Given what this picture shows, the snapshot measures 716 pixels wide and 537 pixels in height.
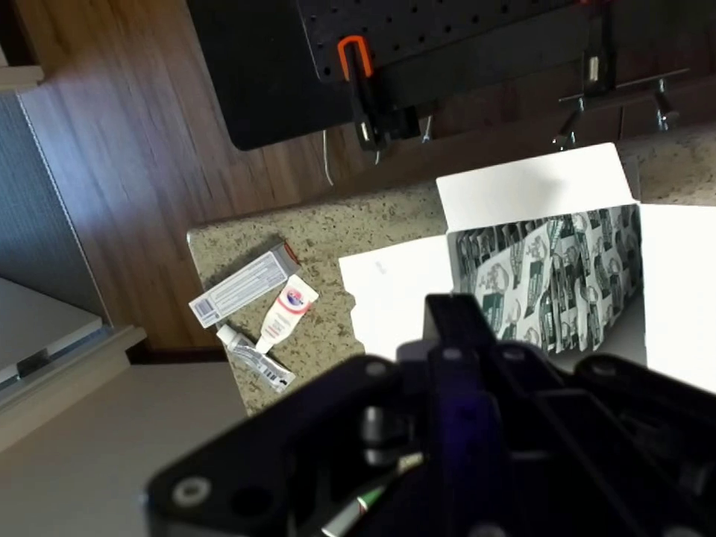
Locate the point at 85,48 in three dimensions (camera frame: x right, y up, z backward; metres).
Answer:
(-0.845, 0.681, -1.687)

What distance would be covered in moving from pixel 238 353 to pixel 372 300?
1.088 feet

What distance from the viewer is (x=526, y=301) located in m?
0.325

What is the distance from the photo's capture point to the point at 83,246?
6.585 ft

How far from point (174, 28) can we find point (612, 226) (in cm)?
151.2

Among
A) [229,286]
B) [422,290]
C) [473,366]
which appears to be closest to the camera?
[473,366]

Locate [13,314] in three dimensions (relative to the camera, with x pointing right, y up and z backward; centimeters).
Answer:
(-128.8, -17.2, -202.6)

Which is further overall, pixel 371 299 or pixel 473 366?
pixel 371 299

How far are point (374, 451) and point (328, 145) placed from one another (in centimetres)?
138.5

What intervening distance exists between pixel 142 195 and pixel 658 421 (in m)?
1.875

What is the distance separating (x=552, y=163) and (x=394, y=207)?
0.758 feet

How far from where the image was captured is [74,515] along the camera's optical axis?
1127 millimetres

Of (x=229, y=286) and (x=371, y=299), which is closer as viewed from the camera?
(x=371, y=299)

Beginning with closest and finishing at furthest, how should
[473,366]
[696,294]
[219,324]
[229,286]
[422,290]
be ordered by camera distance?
[473,366] < [696,294] < [422,290] < [229,286] < [219,324]

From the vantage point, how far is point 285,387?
2.065 feet

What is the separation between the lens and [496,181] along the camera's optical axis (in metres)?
0.292

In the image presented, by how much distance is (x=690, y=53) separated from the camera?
109.3 cm

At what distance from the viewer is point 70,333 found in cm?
194.1

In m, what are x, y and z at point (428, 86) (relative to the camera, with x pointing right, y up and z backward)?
(0.067, 0.174, -0.524)

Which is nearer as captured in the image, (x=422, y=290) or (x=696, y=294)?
(x=696, y=294)

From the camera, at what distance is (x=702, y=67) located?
1092mm

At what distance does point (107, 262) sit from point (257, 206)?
0.734m

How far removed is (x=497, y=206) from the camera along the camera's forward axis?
0.983ft
